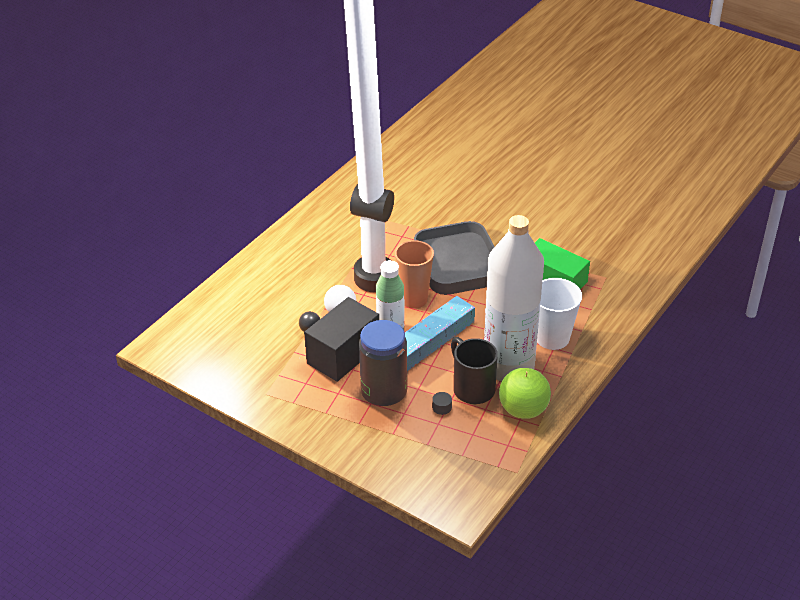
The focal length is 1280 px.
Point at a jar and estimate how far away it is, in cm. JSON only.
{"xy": [383, 363], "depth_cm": 203.6}
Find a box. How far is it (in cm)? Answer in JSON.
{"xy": [338, 338], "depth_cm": 212.0}
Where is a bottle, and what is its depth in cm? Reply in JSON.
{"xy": [390, 294], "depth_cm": 215.4}
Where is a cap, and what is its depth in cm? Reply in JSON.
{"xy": [442, 403], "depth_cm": 208.6}
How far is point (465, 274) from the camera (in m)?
2.348
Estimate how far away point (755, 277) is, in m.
3.393
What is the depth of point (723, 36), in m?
2.962
